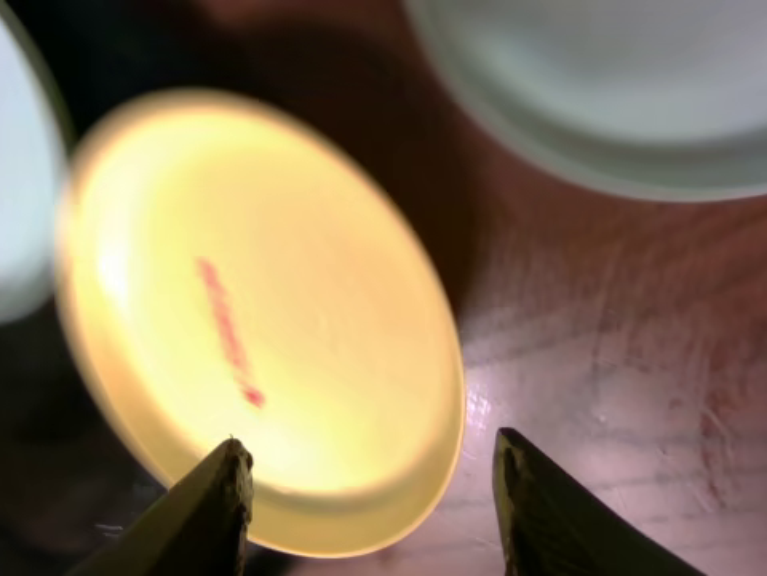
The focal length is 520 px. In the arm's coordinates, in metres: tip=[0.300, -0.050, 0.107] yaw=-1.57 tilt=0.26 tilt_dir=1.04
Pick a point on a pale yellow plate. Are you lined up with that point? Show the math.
Pale yellow plate: pixel (253, 301)
Where the gripper would land: (420, 301)
Gap right in the picture ≈ -0.069 m
Gap up in the picture ≈ -0.007 m
Picture right, in the arm's axes = (cos(yaw), sin(yaw)) = (cos(-1.57), sin(-1.57)) = (0.001, -1.000)
Picture up, in the arm's axes = (-sin(yaw), cos(yaw)) = (1.000, 0.001)
Move = gap right * picture right + gap up * picture up = -0.069 * (0.001, -1.000) + (-0.007) * (1.000, 0.001) = (-0.007, 0.069) m
New position = tip + move = (0.300, -0.050) + (-0.007, 0.069) = (0.293, 0.019) m
Length of the move = sqrt((-0.007)^2 + 0.069^2) = 0.069 m
Lined up (within 0.02 m)? 0.069 >= 0.02, so no
